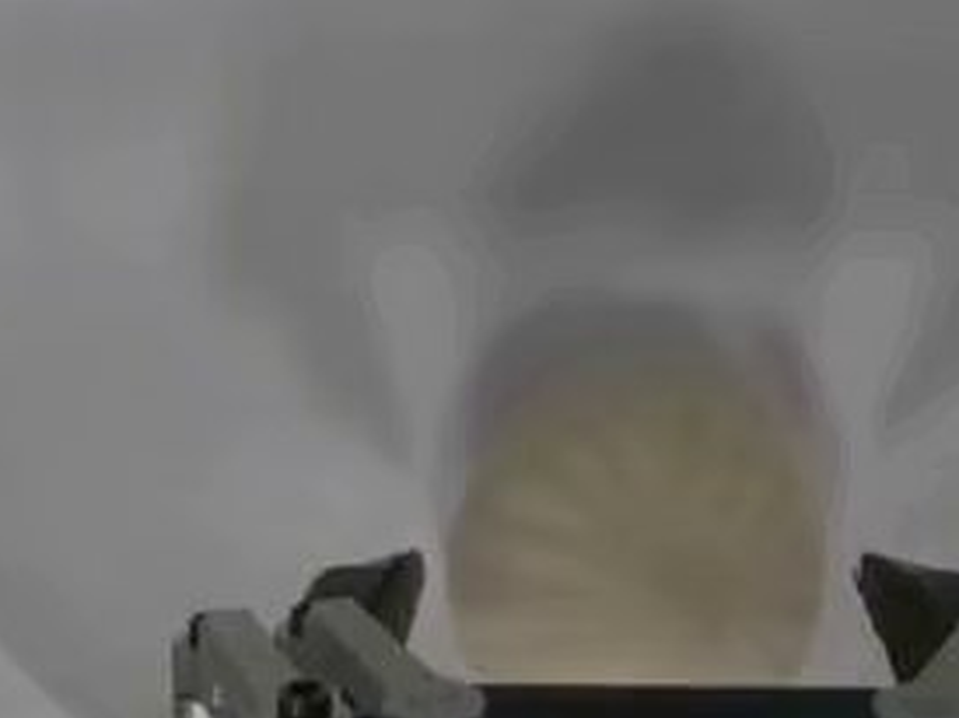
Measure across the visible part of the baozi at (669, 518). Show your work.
Actual span ≈ 8.4 cm
Edge pixels: (456, 518), (820, 518)
Apparent span = 820 - 456 = 364 px
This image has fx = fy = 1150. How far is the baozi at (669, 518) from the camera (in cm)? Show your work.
Distance from the camera = focal length × actual span / apparent span = 1150 × 8.4 / 364 = 26.5 cm
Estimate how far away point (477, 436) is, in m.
0.259
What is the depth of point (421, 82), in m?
0.253
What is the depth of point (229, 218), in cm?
25.1
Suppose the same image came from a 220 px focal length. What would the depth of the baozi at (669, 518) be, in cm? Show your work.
Distance from the camera = focal length × actual span / apparent span = 220 × 8.4 / 364 = 5.1 cm
